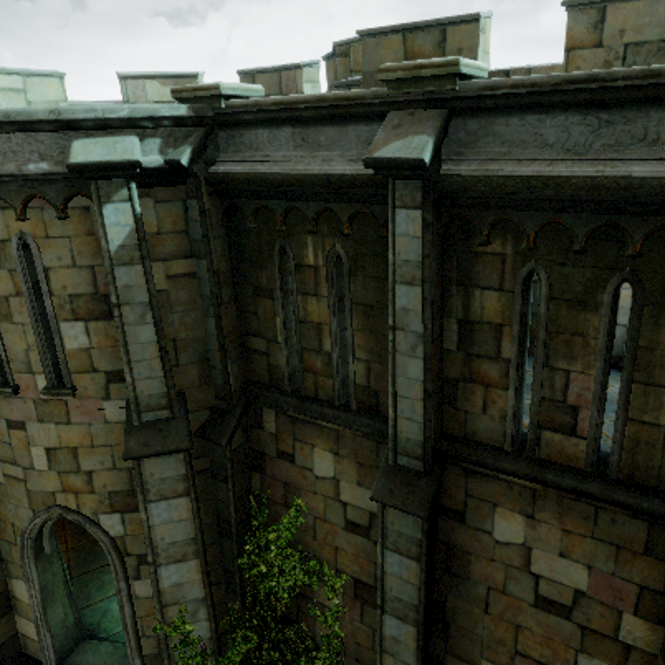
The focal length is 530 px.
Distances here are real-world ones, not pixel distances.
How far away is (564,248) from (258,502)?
7044 mm

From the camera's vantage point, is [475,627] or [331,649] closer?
[475,627]

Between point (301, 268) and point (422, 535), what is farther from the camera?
point (301, 268)

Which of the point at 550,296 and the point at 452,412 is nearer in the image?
the point at 550,296

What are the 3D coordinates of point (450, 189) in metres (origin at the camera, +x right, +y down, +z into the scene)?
(1.34, -1.62, 5.84)

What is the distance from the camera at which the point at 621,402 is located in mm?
5858

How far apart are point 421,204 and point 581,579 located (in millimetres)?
5194

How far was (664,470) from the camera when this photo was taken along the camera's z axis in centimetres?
585

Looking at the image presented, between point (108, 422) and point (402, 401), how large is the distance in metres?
5.08

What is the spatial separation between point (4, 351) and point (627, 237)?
9.02 m

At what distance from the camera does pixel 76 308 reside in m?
8.36

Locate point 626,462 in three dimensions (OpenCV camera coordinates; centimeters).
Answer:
(345, 152, 607)

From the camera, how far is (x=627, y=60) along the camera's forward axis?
24.9ft

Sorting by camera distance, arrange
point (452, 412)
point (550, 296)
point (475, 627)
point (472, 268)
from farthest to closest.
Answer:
point (475, 627), point (452, 412), point (472, 268), point (550, 296)

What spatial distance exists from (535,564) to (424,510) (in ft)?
5.54

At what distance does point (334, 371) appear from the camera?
8109 millimetres

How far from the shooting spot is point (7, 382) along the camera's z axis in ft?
29.6

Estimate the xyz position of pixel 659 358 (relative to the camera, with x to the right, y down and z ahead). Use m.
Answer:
(3.50, 0.27, 5.49)

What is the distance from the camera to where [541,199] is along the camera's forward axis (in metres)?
5.45

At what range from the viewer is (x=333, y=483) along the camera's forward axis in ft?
28.8

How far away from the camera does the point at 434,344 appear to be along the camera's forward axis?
667 centimetres

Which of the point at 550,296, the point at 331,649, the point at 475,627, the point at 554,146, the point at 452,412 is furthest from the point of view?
the point at 331,649

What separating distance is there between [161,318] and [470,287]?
4.70m
